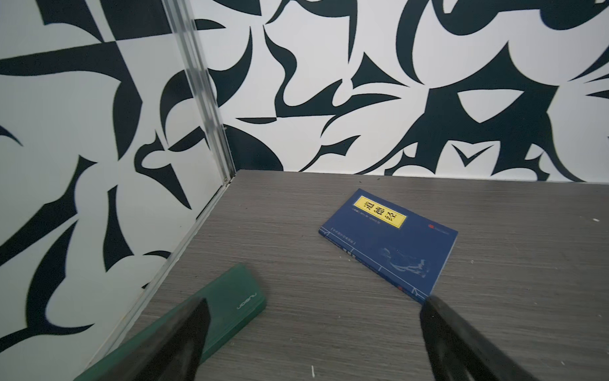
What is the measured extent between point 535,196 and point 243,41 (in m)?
0.657

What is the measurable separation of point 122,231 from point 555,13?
77.7 cm

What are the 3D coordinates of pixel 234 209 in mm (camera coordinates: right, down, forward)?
(-145, 36, 471)

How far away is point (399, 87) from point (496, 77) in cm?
17.7

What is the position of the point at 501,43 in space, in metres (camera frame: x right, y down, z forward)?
(0.355, -0.247, 0.378)

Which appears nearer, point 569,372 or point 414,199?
point 569,372

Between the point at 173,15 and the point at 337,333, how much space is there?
0.569 meters

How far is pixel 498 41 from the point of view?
37.7cm

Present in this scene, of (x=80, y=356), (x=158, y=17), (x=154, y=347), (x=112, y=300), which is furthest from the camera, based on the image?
(x=158, y=17)

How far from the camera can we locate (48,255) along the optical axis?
0.909ft

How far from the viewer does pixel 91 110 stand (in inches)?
12.18

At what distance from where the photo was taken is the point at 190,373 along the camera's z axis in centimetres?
8.8

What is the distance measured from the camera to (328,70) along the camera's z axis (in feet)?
1.478

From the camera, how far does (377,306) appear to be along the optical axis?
11.68 inches

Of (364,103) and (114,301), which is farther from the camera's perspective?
(364,103)

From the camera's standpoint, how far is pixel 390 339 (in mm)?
267

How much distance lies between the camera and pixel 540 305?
10.99 inches

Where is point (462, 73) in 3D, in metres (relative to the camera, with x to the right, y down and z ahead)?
(0.307, -0.212, 0.413)

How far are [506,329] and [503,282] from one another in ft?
0.217

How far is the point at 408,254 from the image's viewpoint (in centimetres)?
33.8

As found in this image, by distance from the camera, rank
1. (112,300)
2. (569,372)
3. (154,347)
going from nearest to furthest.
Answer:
(154,347) → (569,372) → (112,300)

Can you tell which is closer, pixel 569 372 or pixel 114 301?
pixel 569 372

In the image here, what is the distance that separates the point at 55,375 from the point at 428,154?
69.4cm
